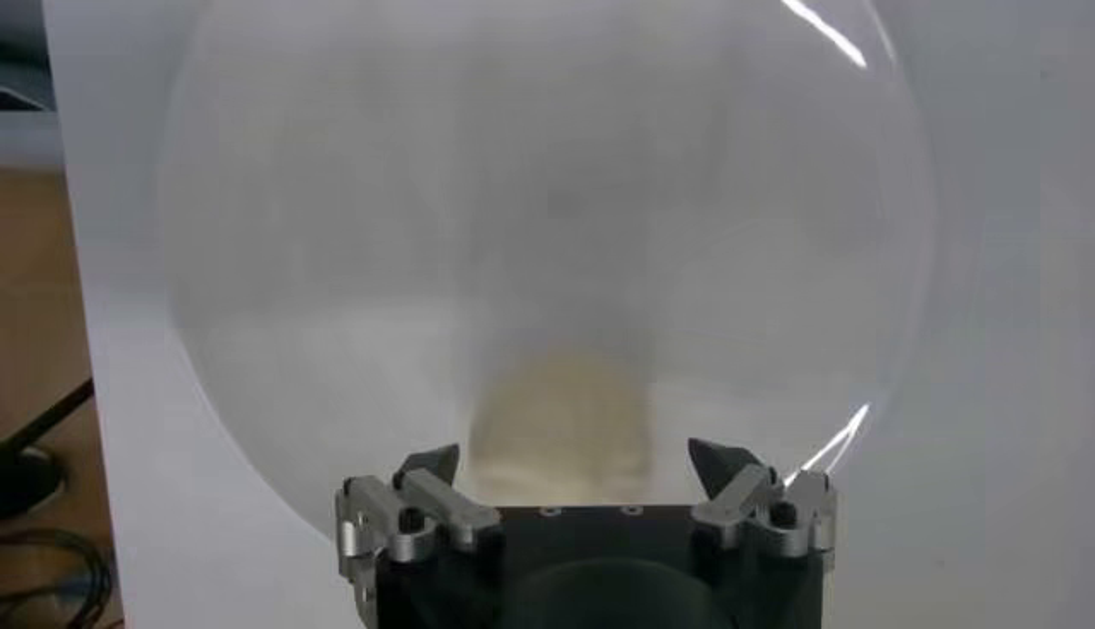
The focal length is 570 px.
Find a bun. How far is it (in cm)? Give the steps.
Position in the image: (562, 423)
Opposite edges: (471, 427), (649, 427)
Size in pixels = 649 - 471 = 178 px
Real size ≈ 8.2 cm
Distance from the camera = focal length × real size / size in pixels = 570 × 8.2 / 178 = 26.3 cm
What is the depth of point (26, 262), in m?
0.87
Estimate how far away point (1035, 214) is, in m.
0.28
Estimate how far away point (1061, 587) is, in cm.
30.6
